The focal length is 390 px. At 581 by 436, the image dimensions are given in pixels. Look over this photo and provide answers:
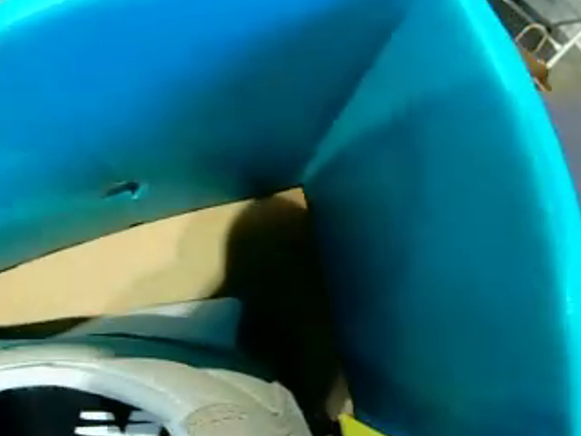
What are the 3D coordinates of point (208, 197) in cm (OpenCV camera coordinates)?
(-3.3, -0.9, 15.4)

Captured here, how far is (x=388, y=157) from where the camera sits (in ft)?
0.278

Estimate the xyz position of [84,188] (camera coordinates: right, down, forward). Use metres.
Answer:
(-0.062, -0.011, 0.104)

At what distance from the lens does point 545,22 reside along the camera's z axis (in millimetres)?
1327

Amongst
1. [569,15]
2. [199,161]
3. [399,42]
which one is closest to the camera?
[399,42]

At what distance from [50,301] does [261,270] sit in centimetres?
10.4

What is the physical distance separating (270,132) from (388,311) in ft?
0.201

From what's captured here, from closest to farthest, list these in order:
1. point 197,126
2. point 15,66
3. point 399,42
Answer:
point 15,66
point 399,42
point 197,126

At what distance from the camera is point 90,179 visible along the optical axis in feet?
0.328

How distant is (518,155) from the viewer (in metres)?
0.045

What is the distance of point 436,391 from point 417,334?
15 mm

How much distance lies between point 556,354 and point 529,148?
2.9 cm

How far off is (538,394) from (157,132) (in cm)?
9.5

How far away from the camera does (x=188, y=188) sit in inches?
5.39

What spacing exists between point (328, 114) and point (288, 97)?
19mm

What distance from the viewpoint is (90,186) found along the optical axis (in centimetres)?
10.5

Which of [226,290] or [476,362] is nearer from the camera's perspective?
[476,362]

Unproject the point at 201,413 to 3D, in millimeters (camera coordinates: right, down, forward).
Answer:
(-19, 39, 69)

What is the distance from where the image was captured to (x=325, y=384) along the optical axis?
16.3cm

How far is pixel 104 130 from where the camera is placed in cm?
7.8

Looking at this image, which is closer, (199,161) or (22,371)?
(22,371)

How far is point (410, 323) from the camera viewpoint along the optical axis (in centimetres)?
9.2

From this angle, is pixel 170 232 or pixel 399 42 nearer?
pixel 399 42
